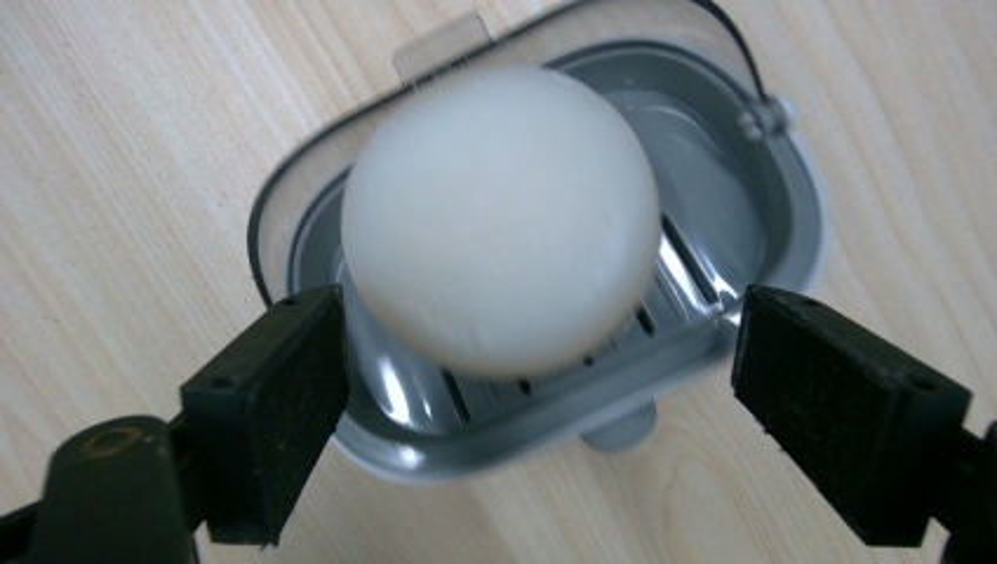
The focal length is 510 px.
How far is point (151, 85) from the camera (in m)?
0.16
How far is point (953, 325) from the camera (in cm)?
17.3
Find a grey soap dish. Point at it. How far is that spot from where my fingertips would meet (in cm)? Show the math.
Where the fingertips would meet: at (538, 311), depth: about 11.2 cm
Grey soap dish: at (433, 424), depth: about 13.5 cm
Forward = object depth - fingertip depth = 13.5 - 11.2 = 2.3 cm
Right of the fingertips: about -2.6 cm
Down from the fingertips: about 3.1 cm
Total distance = sqrt(forward^2 + right^2 + down^2) = sqrt(2.3^2 + (-2.6)^2 + 3.1^2) = 4.7 cm
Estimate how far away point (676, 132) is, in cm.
14.3
